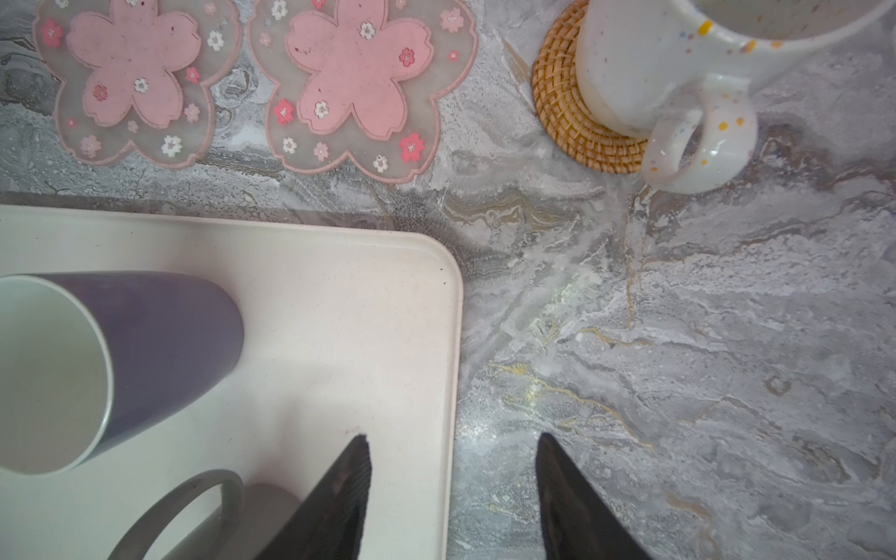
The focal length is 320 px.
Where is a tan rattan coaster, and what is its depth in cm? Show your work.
Location: (567, 115)
Edges: (551, 28), (611, 173)
Apparent size = √((611 − 551)² + (173 − 28)²) = 157 px
Physical size ≈ 9.2 cm
Depth = focal length × physical size ÷ apparent size = 320 × 9.2 ÷ 157 = 18.8 cm
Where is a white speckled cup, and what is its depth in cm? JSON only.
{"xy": [654, 63], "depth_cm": 12.3}
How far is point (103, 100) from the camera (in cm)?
22.4
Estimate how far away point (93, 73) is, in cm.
22.4
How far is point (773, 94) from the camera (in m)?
0.193
